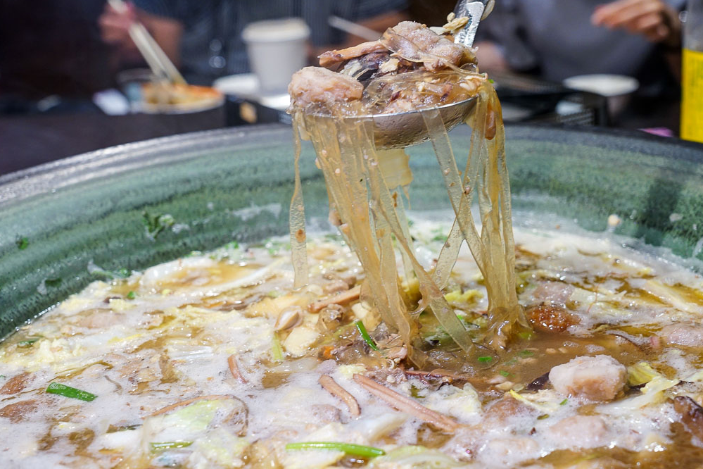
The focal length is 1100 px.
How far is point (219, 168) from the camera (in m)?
0.78
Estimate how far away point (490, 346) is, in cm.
65.6
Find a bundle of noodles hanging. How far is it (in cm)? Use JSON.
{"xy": [388, 181], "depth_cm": 66.9}
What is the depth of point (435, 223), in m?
0.80
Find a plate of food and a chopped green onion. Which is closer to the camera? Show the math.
Plate of food: pixel (166, 94), depth ~ 113.3 cm
Chopped green onion: pixel (337, 448), depth ~ 58.6 cm
Depths: 58.6 < 113.3
Closer: chopped green onion
